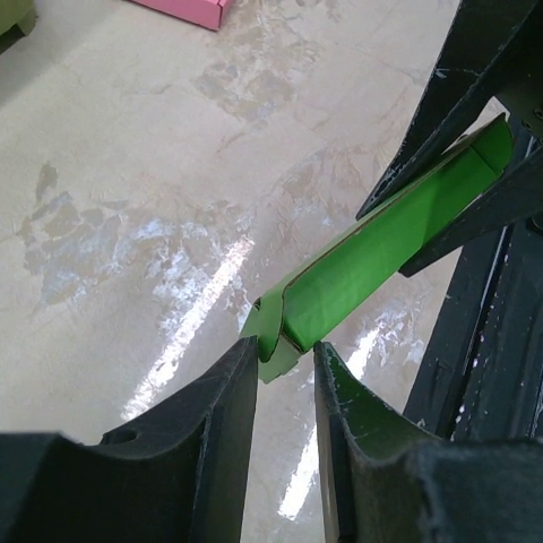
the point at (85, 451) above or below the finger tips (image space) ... below
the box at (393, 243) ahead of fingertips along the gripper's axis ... 4.2 centimetres
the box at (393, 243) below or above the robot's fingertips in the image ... above
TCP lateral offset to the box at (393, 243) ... right by 4.1 centimetres
